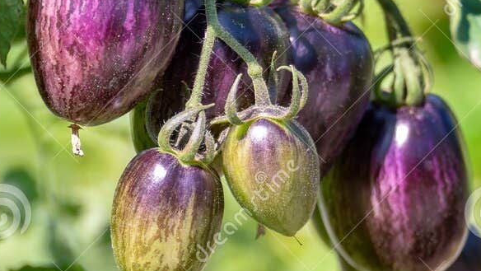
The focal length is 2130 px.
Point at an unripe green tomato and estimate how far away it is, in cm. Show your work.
Position in the image: (272, 171)
Edge pixels: (249, 120), (297, 233)
Span in pixels = √((297 − 249)² + (233 − 120)²) = 123 px
Actual span ≈ 2.9 cm
Distance from the camera = focal length × actual span / span in pixels = 2130 × 2.9 / 123 = 50.2 cm
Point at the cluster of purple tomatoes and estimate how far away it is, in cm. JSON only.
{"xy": [253, 147], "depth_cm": 50.8}
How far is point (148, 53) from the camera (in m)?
0.51
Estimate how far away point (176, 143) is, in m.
0.52
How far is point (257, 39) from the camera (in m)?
0.53
